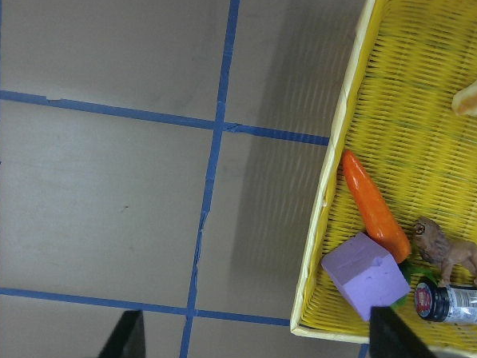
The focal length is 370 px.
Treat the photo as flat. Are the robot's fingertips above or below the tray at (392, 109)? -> below
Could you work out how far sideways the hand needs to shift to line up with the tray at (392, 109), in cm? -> right: 17
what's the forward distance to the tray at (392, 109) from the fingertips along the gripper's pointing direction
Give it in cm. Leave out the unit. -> 26
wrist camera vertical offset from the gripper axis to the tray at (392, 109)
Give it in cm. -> up: 11
